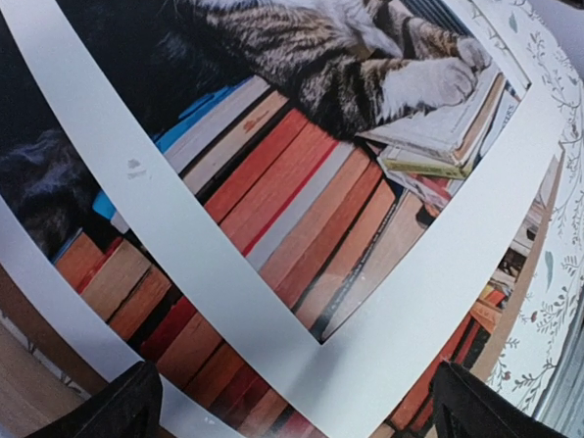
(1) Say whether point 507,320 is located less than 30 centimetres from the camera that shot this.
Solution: yes
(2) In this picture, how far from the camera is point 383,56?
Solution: 15.4 centimetres
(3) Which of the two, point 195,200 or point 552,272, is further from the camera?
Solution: point 552,272
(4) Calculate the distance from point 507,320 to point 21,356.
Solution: 23.7 centimetres
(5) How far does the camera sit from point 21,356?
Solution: 9.0 centimetres
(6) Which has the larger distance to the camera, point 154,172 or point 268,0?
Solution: point 268,0
